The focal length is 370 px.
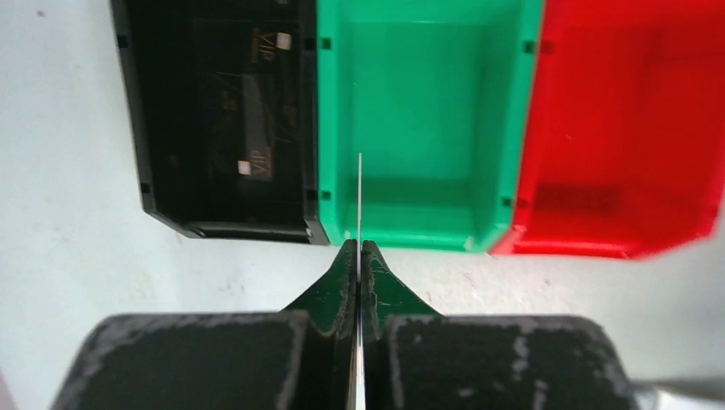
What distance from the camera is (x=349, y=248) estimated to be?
13.1cm

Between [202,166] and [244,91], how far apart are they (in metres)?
0.071

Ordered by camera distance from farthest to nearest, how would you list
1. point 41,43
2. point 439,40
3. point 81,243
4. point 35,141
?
point 81,243, point 35,141, point 41,43, point 439,40

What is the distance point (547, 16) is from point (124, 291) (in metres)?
0.420

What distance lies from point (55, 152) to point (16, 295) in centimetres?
16.9

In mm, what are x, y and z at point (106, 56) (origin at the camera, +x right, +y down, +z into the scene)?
(-210, -122, 295)

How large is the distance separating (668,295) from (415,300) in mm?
350

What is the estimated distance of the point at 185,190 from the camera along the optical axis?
0.280 m

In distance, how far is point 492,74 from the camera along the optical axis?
0.250 m

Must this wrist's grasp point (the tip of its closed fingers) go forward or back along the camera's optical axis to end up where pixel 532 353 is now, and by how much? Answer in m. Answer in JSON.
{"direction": "back", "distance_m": 0.118}

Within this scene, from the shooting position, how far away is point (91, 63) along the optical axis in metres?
0.297

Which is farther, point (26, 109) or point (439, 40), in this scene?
point (26, 109)

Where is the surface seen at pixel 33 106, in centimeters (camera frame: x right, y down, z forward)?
(-28.4, -8.6, 31.2)

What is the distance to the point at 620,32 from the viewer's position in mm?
261

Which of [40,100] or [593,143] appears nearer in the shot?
[593,143]

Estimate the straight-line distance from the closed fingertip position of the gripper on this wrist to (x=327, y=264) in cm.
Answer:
19.1

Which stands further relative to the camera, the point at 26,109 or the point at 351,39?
the point at 26,109

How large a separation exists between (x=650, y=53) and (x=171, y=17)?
341 millimetres

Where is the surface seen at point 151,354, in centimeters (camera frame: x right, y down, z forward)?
(-1.8, 1.3, 3.1)

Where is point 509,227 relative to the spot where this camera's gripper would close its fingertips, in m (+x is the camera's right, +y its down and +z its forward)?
(0.092, -0.004, 0.081)

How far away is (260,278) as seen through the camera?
34.5 centimetres

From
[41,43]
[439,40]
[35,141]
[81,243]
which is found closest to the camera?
[439,40]

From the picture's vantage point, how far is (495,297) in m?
0.332

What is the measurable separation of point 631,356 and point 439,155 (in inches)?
10.45

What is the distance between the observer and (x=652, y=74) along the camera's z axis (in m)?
0.262

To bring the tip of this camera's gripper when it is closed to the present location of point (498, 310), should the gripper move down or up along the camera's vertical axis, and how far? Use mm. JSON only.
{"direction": "down", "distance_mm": 78}

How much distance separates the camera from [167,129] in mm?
255
